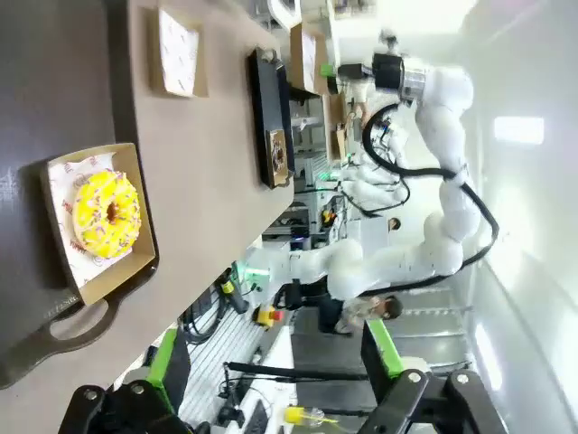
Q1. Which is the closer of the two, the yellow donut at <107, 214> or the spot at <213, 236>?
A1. Closer: the yellow donut at <107, 214>

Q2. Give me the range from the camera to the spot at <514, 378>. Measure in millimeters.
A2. That's 2069 millimeters.

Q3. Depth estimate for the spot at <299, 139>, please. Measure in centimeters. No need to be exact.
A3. Estimated at 293 centimeters.

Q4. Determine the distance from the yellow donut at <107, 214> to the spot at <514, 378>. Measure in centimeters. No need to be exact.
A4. Roughly 307 centimeters in a straight line.

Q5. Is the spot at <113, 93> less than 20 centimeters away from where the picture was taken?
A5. no

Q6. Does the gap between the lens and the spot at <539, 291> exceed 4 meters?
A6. no

